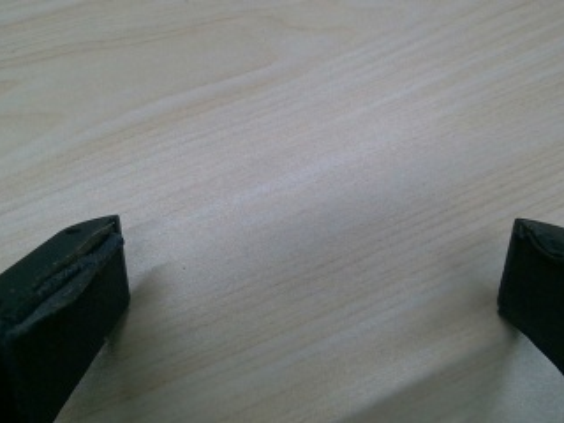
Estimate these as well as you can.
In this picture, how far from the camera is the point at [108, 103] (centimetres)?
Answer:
12.7 centimetres
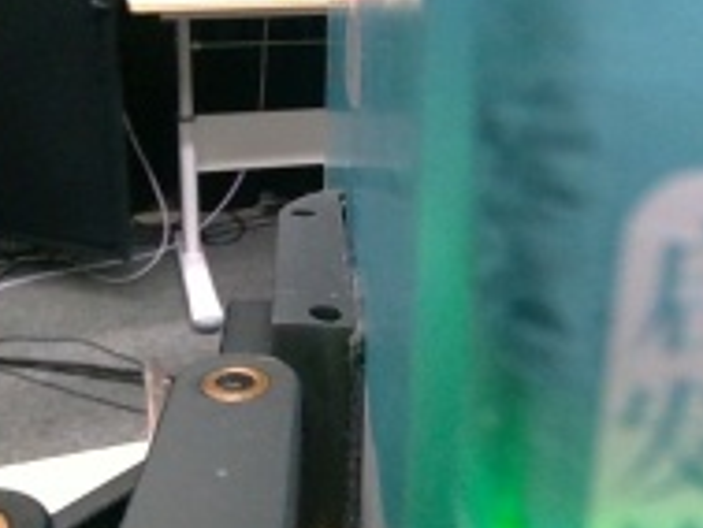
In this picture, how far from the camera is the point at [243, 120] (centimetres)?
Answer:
209.1 centimetres
